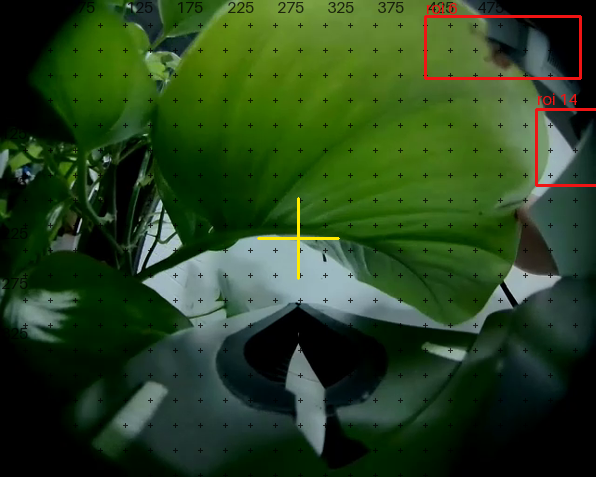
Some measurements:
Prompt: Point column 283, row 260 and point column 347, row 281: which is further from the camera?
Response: point column 283, row 260

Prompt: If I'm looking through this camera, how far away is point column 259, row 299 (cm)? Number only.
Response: 32.4

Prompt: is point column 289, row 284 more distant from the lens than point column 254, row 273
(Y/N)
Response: N.

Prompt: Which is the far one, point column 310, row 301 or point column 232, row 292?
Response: point column 232, row 292

